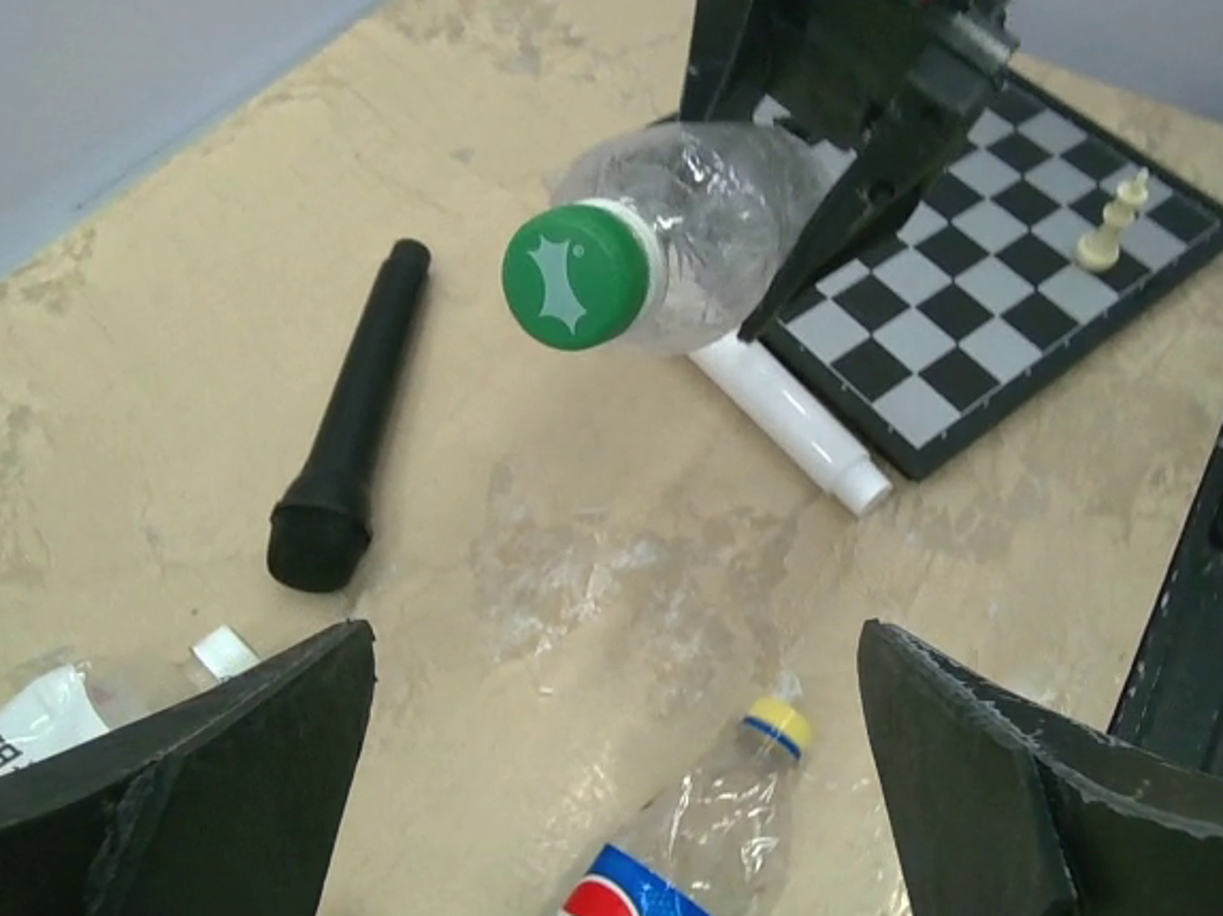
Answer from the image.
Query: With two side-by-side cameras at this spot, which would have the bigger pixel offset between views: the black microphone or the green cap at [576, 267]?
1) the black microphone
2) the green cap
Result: 2)
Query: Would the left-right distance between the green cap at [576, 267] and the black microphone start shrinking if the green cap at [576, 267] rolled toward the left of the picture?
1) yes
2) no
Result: 1)
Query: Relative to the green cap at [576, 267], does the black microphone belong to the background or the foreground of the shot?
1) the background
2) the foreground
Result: 1)
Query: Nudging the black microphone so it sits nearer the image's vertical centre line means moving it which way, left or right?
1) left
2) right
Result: 2)
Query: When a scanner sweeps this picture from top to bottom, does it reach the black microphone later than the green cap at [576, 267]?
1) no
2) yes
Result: 2)
